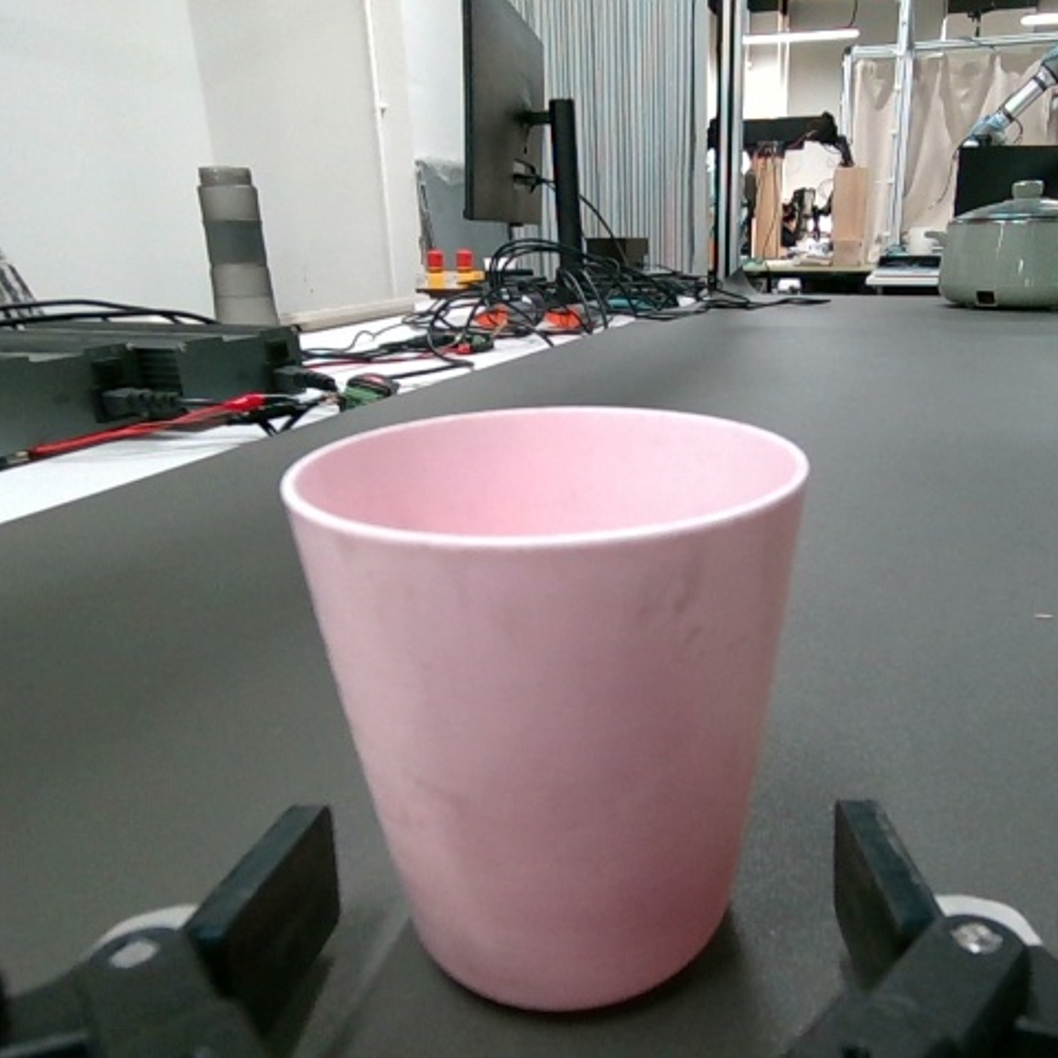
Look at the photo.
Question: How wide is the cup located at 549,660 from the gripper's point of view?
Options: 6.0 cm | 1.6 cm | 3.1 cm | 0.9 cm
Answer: 6.0 cm

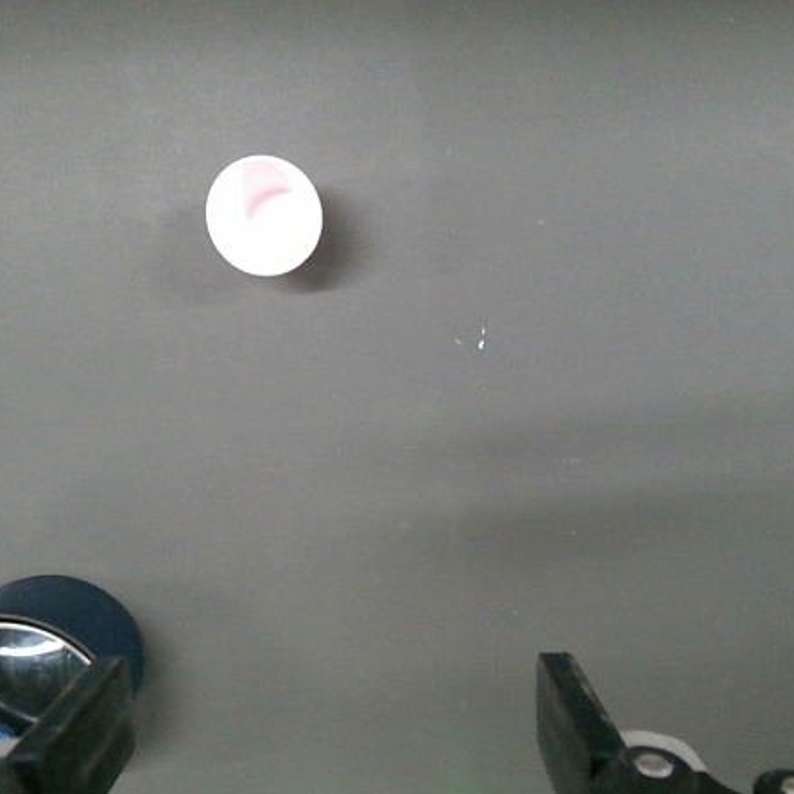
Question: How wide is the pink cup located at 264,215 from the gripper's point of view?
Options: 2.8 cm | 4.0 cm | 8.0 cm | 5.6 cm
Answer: 8.0 cm

